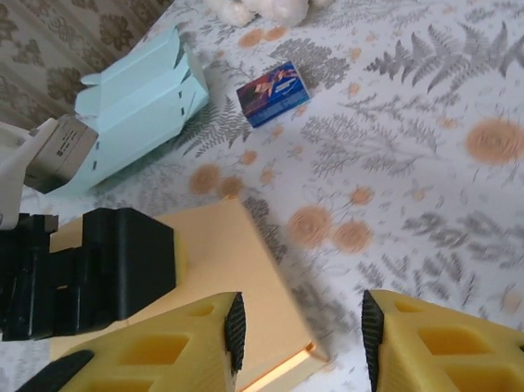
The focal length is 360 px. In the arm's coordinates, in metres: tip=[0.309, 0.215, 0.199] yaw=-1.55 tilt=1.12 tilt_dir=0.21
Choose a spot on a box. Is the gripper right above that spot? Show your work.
Box: at (232, 271)
Spot straight below the gripper: (410, 383)
Offset right in the picture ≈ -0.106 m
Offset up in the picture ≈ 0.071 m
Picture right, in the arm's axes = (cos(yaw), sin(yaw)) = (cos(-1.55), sin(-1.55)) = (0.021, -1.000)
Picture up, in the arm's axes = (-sin(yaw), cos(yaw)) = (1.000, 0.021)
Move = offset right × picture right + offset up × picture up = -0.106 × (0.021, -1.000) + 0.071 × (1.000, 0.021) = (0.069, 0.107) m
New position = tip + move = (0.309, 0.215) + (0.069, 0.107) = (0.378, 0.322) m
Distance to move = √(0.069² + 0.107²) = 0.127 m
Lined up (within 0.02 m)? 0.127 ≥ 0.02, so no
